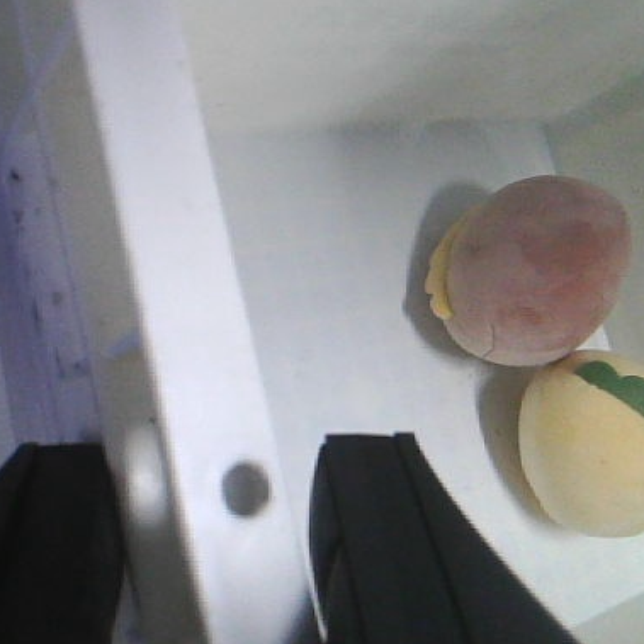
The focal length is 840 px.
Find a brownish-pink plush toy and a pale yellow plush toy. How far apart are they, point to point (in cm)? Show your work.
Brownish-pink plush toy: at (529, 269), depth ≈ 34.8 cm
Pale yellow plush toy: at (615, 446), depth ≈ 33.0 cm
Difference across the image ≈ 7.4 cm
Depth difference = 34.8 − 33.0 = 1.8 cm
Straight-line distance = √(difference across the image² + depth difference²) = √(7.4² + 1.8²) = 7.6 cm
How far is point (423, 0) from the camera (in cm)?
30.3
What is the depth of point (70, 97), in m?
0.105
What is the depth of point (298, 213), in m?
0.376
